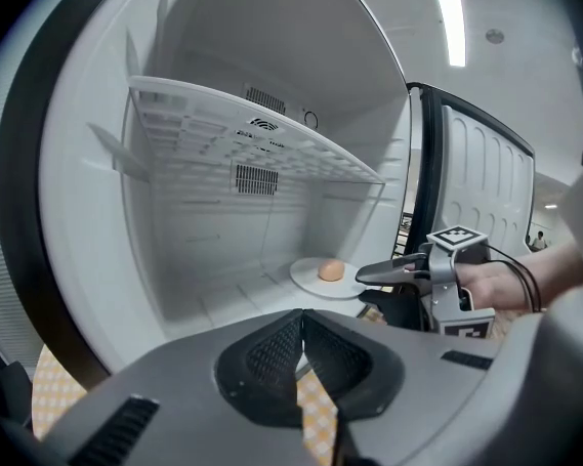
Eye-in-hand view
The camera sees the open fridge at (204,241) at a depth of twenty-four centimetres.
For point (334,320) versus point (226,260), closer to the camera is point (334,320).
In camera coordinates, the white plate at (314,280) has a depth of twenty-eight centimetres.
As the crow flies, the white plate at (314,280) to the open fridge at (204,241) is twenty-one centimetres.
